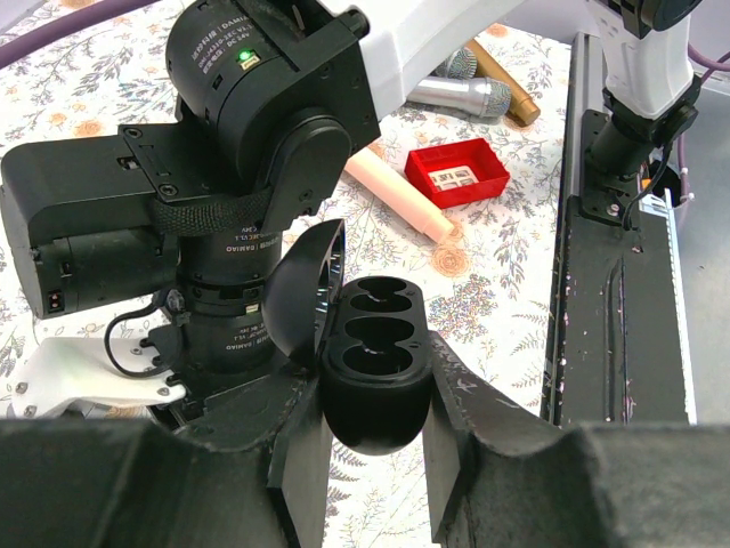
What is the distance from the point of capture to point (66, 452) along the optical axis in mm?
33

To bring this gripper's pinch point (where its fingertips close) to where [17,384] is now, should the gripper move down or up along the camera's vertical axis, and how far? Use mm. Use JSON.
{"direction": "down", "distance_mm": 34}

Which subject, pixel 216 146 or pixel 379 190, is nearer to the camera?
pixel 216 146

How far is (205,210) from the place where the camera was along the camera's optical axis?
20.8 centimetres

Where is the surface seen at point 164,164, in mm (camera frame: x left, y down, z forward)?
(83, -45, 207)

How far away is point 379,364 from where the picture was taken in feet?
0.365

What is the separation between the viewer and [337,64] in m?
0.186

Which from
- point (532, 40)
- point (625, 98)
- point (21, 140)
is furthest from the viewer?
point (532, 40)

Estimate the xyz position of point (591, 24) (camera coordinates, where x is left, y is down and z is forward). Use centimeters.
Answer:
(-37.0, -40.7, 78.4)

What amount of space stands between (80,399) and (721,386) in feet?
1.733

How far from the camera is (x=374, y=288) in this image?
14.1cm

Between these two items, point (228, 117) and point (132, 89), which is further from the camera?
point (132, 89)

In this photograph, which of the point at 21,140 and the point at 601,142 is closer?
the point at 21,140

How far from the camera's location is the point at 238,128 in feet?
0.613

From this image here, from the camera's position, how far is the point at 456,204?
54.1 centimetres

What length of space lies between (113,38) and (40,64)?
0.093 m

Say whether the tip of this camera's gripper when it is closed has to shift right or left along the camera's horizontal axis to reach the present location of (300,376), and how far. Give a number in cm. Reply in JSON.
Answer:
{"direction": "left", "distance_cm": 1.7}

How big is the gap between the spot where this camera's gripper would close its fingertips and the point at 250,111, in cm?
9.9

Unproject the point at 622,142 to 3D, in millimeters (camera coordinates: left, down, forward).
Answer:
(-297, -152, 552)

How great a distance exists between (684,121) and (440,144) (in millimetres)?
261

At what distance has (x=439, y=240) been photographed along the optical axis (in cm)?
49.9

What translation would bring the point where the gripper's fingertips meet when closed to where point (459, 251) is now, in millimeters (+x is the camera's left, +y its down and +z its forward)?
(-95, -43, 361)

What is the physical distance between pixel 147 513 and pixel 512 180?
59.2 cm

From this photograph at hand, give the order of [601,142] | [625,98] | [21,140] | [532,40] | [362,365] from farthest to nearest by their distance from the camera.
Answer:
[532,40] → [601,142] → [21,140] → [625,98] → [362,365]

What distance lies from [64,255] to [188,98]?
0.263ft

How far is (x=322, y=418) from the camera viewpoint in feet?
0.262

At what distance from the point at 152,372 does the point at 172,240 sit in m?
0.083
